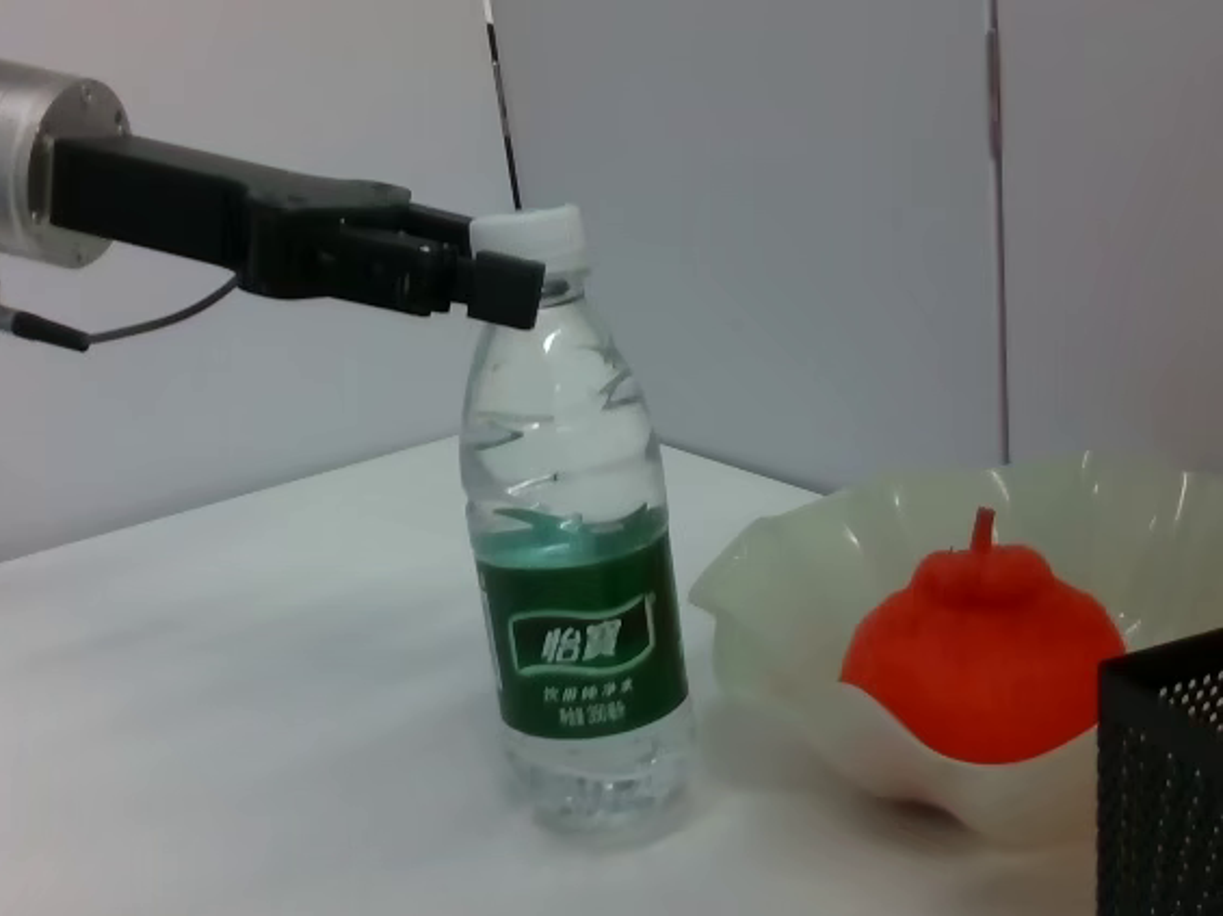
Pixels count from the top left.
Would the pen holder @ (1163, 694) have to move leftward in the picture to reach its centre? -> yes
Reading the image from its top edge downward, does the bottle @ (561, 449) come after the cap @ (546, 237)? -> yes
